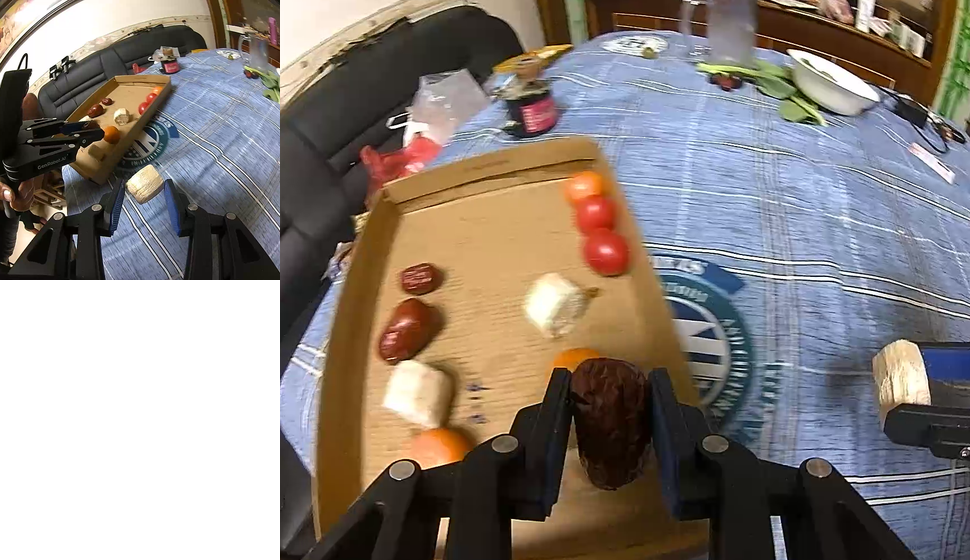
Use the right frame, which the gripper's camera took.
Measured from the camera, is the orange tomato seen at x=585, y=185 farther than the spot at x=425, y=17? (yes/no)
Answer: no
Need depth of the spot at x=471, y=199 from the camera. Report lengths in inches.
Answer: ~11.4 inches
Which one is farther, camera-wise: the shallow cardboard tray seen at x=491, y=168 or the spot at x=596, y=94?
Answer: the spot at x=596, y=94
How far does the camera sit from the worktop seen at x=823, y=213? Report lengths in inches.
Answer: ~10.7 inches
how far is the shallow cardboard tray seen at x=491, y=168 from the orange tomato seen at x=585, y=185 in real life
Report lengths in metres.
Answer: ~0.093 metres
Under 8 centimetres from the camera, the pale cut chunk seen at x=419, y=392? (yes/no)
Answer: no
